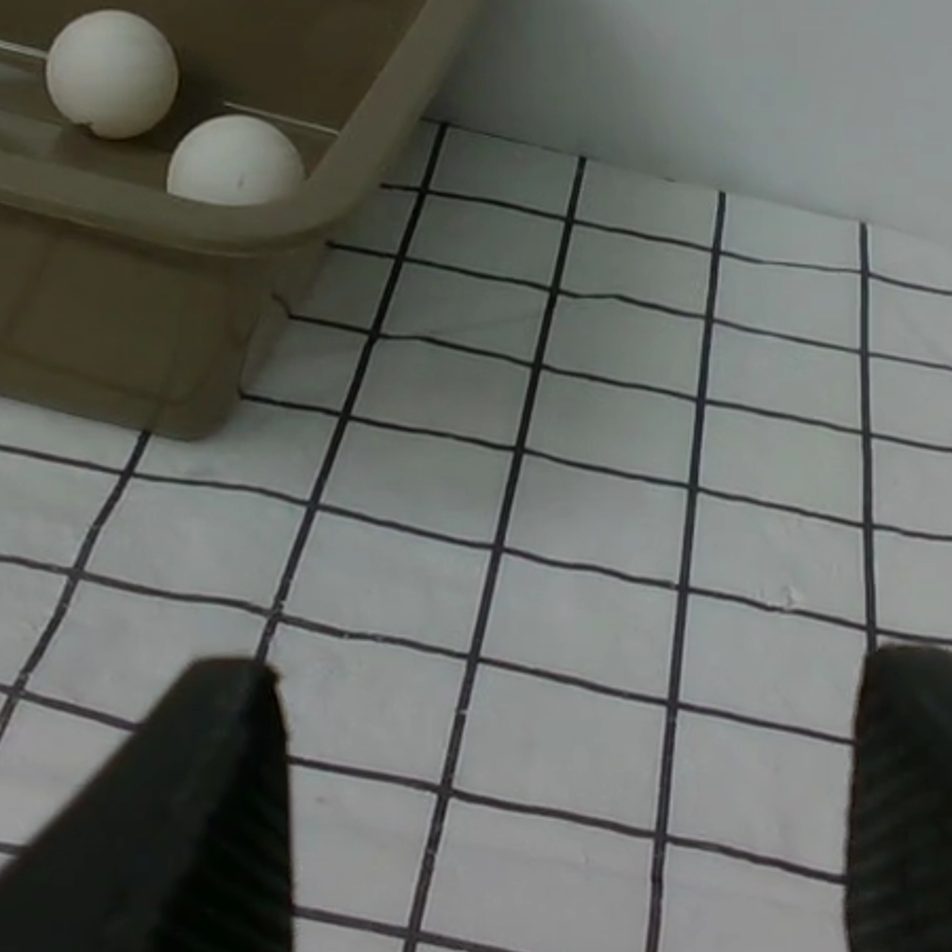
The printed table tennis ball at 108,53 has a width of 40 millimetres.
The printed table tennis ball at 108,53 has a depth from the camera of 594 millimetres.
